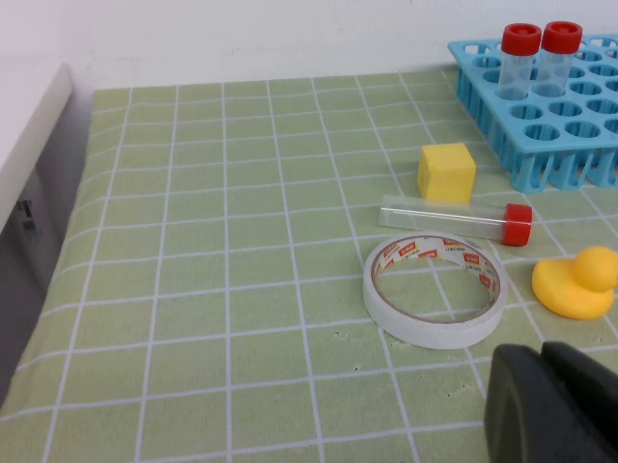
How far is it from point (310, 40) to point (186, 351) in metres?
0.398

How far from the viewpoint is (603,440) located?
0.079 metres

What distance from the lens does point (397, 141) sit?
0.553m

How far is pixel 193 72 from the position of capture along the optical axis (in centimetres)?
64.6

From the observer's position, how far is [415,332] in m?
0.357

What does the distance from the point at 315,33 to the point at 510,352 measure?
1.880 feet

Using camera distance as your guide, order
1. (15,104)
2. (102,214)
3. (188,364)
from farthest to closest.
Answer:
(15,104), (102,214), (188,364)

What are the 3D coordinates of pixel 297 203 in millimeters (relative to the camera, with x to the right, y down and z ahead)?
(-11, -28, 479)

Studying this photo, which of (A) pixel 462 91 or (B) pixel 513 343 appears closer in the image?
(B) pixel 513 343

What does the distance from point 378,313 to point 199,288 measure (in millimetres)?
125

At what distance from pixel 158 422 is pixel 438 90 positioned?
45.5 centimetres

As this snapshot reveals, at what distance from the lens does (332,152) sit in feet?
1.767

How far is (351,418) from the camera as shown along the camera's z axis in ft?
1.067

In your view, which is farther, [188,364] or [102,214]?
[102,214]

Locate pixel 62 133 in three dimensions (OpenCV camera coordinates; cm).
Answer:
(-27.8, -11.6, 66.2)

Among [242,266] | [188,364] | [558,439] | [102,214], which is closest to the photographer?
[558,439]

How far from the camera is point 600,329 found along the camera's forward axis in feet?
1.224

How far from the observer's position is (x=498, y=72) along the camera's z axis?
0.545 meters

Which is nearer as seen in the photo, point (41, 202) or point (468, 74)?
point (468, 74)

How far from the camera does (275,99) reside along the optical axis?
622 mm

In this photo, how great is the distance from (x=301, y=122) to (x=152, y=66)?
18.5 cm

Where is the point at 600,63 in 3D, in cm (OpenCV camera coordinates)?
(27.1, -16.3, 55.5)

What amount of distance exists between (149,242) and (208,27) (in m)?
0.282
